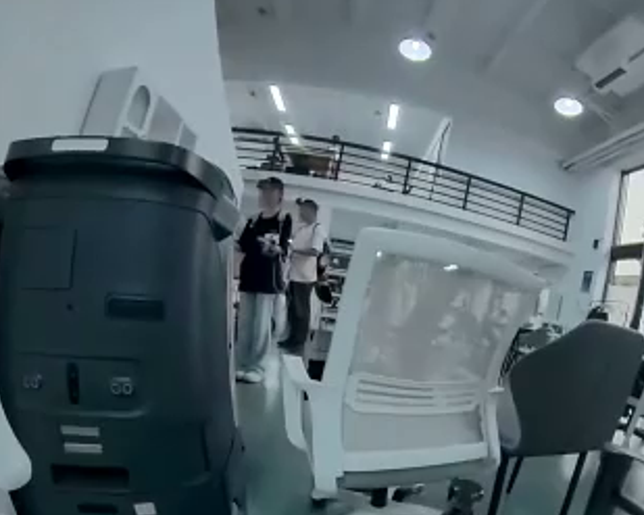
From the viewpoint of this photo, pixel x=411, y=111 is 5.60 m away.
The picture puts pixel x=628, y=320 at a depth of 3.32 m.
The nearer to the camera, of pixel x=330, y=457 and pixel x=638, y=109, is pixel x=330, y=457.
Taking pixel x=213, y=146 as the reference, pixel x=242, y=105 is farther away by 2.71 m.
A string stretched from pixel x=213, y=146 to pixel x=330, y=457 would measure 3.26 m.
The camera sees pixel x=340, y=86 at a depth of 5.40 m.
Between pixel x=242, y=105 and pixel x=411, y=111, the distance is 2.90 m.
Measured point to point, pixel x=638, y=109 and pixel x=628, y=320 are 3.53 m apart.
